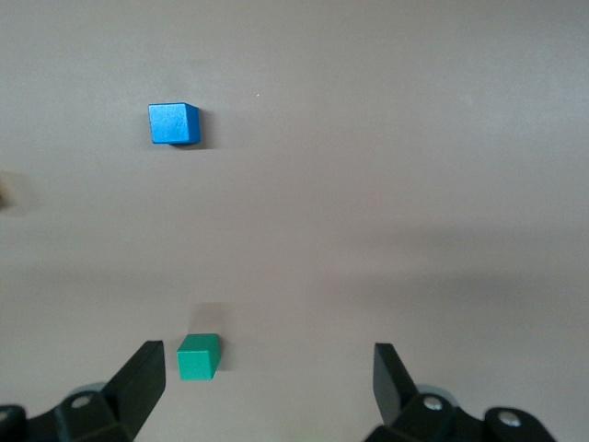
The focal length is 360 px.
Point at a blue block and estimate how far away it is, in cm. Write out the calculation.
Pixel: (175, 123)
Edge pixels: (150, 124), (199, 122)
Size in the image = √((199 - 150)² + (124 - 122)²) = 49 px
Actual size ≈ 6.4 cm
Depth = focal length × actual size / size in the image = 360 × 6.4 / 49 = 47.0 cm
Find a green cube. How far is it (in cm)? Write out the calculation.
Pixel: (199, 354)
Edge pixels: (198, 334), (198, 379)
Size in the image = 379 - 334 = 45 px
Actual size ≈ 6.6 cm
Depth = focal length × actual size / size in the image = 360 × 6.6 / 45 = 52.8 cm
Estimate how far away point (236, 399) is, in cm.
59.1
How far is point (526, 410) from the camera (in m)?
0.58
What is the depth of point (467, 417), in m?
0.11
